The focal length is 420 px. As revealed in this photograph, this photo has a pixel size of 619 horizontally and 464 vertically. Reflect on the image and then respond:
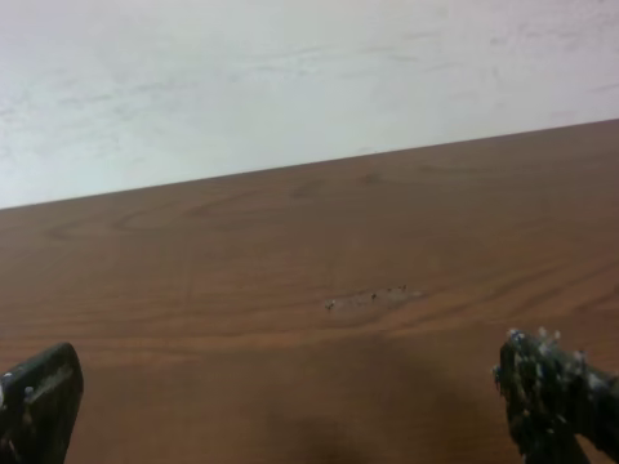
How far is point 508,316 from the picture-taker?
1.065ft

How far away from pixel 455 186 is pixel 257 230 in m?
0.237

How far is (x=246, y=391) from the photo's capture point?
29.0cm

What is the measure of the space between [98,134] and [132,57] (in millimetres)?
118

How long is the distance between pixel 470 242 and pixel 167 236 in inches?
12.85

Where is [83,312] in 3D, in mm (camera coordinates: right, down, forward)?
(-214, 76, 380)

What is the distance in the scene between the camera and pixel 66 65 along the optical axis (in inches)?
19.98

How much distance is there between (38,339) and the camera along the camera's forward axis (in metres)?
0.355

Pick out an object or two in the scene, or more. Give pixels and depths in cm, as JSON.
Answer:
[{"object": "white wall", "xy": [257, 77], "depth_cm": 53.6}]

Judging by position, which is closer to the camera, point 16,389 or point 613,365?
point 16,389

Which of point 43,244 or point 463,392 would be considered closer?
point 463,392

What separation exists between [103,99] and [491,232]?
0.495 meters

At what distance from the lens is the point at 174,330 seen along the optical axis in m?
0.347

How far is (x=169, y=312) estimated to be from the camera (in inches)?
14.44

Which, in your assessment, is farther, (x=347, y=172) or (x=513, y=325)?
(x=347, y=172)

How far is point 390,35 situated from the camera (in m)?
0.525

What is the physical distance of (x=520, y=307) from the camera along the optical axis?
1.085ft

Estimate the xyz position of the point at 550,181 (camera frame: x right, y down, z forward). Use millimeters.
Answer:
(269, -57, 487)
